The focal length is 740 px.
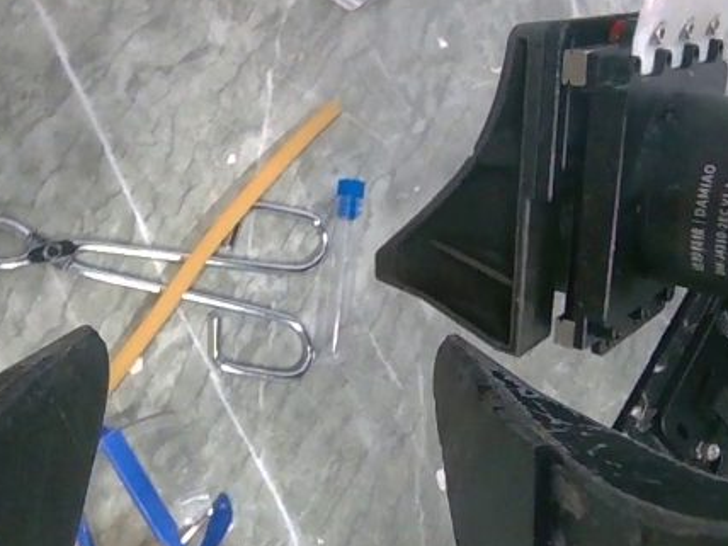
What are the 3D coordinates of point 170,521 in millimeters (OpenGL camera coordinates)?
(-68, -87, -253)

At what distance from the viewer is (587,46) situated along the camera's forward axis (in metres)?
0.202

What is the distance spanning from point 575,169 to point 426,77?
17.4cm

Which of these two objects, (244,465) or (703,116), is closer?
(703,116)

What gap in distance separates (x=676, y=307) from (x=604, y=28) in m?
0.281

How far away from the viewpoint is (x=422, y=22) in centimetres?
37.5

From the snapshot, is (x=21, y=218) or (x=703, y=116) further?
(x=21, y=218)

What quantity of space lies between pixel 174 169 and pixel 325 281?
85 millimetres

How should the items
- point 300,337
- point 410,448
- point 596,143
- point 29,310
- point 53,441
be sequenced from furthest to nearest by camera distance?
point 410,448
point 300,337
point 29,310
point 596,143
point 53,441

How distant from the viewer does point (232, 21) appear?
0.324 metres

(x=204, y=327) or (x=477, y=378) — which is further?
(x=204, y=327)

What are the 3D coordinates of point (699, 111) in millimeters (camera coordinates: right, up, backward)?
(91, 44, -206)

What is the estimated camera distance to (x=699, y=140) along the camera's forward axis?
0.664 feet

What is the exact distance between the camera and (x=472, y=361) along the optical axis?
0.124 metres

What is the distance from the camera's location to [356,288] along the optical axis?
344 millimetres

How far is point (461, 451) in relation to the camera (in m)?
0.124

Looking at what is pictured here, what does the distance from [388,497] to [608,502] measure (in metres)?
0.288

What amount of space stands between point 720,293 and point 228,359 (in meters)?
0.188

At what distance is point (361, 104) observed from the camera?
1.158ft

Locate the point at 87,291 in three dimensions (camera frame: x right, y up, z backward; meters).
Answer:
(-0.110, -0.007, -0.284)

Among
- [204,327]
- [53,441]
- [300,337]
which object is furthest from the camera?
[300,337]

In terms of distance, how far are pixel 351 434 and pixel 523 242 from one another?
0.493 feet

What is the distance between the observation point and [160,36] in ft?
1.006
